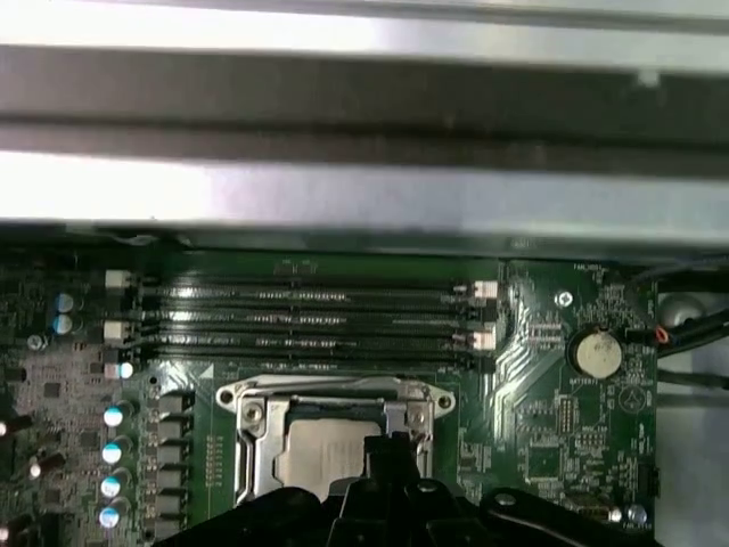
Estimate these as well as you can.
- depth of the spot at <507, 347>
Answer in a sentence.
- Relative to the camera, the spot at <507, 347> sits at a depth of 0.199 m.
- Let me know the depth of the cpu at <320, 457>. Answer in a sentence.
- Looking through the camera, the cpu at <320, 457> is about 0.187 m away.
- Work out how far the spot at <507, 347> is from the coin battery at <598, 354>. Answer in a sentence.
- The spot at <507, 347> and the coin battery at <598, 354> sit about 0.039 m from each other.
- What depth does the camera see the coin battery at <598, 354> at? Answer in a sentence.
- The z-distance from the camera to the coin battery at <598, 354> is 0.194 m.
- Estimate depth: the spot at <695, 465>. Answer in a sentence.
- Along the camera's viewing axis, the spot at <695, 465> is 0.214 m out.
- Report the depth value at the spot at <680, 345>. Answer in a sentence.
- Relative to the camera, the spot at <680, 345> sits at a depth of 0.210 m.
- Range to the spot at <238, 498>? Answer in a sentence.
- In this image, the depth of the spot at <238, 498> is roughly 0.188 m.
